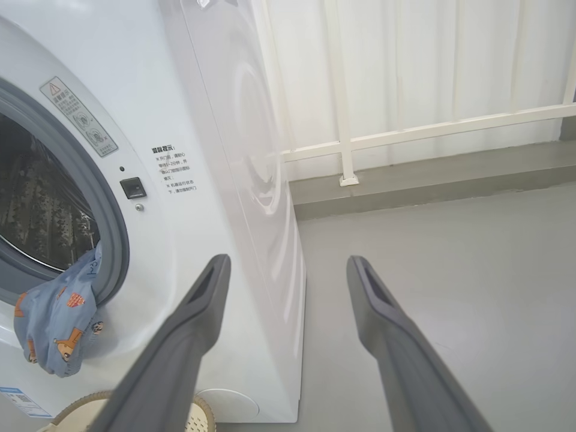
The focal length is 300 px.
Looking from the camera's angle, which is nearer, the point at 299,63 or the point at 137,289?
the point at 137,289

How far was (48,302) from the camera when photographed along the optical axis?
38.8cm

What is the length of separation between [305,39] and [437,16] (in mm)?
439

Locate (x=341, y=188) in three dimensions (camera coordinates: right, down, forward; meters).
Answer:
(0.211, -0.110, 1.216)

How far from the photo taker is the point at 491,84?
3.585ft

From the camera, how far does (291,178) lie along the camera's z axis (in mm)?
1342

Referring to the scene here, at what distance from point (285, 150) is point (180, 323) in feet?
3.952

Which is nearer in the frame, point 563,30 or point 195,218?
point 195,218

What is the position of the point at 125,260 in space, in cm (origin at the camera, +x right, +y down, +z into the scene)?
(-21.0, 5.7, 36.6)

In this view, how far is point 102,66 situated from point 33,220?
1.888 feet

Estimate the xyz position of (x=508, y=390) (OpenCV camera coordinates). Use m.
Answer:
(0.382, 0.301, 0.483)

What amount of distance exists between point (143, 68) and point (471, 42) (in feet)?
3.889

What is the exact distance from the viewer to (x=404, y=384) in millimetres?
62

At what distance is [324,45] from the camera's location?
1082mm

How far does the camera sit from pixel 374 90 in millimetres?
1136

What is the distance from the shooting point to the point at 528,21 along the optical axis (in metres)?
0.992

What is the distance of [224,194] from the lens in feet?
1.002

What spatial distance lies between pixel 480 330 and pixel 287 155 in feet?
2.878

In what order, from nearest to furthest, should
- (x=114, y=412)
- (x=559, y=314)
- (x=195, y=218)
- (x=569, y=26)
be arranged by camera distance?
(x=114, y=412) < (x=195, y=218) < (x=559, y=314) < (x=569, y=26)

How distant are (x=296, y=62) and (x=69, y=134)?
97.1cm

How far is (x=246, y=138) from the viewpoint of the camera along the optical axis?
0.424 metres

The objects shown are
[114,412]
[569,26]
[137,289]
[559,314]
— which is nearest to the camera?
[114,412]

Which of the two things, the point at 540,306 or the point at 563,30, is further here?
the point at 563,30
